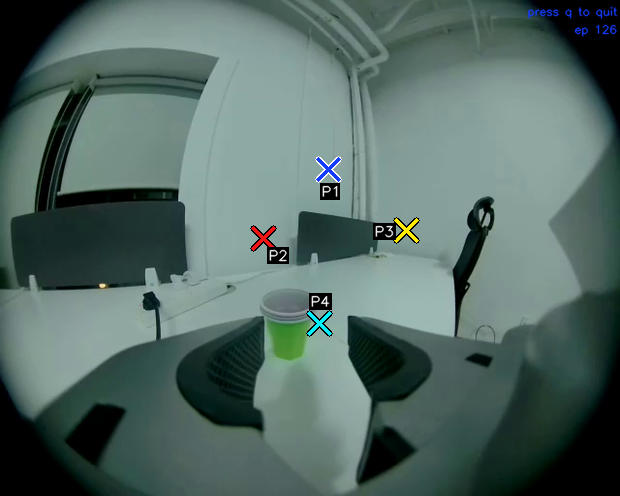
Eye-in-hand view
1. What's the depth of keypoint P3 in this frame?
roughly 43.5 inches
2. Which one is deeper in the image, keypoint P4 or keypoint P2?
keypoint P2
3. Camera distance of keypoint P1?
roughly 34.8 inches
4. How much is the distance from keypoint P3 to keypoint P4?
roughly 47.0 inches
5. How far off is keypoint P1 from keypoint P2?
roughly 24.7 inches
